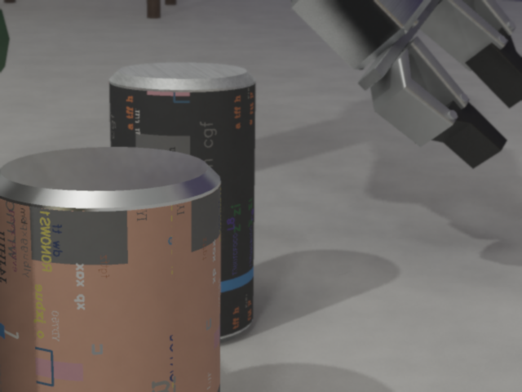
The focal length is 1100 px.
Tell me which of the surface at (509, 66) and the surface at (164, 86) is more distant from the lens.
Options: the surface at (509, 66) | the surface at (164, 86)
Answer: the surface at (509, 66)
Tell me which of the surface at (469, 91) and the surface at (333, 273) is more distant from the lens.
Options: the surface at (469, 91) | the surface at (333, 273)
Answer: the surface at (469, 91)
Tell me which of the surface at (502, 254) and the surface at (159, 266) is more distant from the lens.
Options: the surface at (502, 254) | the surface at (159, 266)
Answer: the surface at (502, 254)
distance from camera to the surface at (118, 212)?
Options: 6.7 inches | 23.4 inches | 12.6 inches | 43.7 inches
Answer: 12.6 inches
